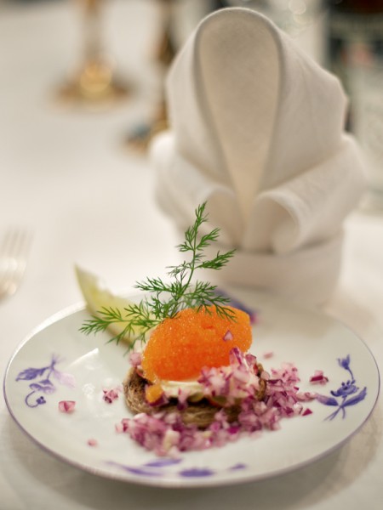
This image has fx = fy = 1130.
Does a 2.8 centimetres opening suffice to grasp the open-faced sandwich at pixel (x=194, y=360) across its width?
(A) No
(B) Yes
(A) No

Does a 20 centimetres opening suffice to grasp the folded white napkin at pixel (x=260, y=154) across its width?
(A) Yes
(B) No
(A) Yes

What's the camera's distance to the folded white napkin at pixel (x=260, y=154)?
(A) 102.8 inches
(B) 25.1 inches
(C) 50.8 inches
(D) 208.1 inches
(B) 25.1 inches

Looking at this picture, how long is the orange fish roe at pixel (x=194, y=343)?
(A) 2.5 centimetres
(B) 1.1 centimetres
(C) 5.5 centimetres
(C) 5.5 centimetres

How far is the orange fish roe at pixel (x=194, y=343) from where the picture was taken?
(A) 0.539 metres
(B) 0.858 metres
(A) 0.539 metres

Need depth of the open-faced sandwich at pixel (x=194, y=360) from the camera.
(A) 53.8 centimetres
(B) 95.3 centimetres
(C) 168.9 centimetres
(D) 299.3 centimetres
(A) 53.8 centimetres

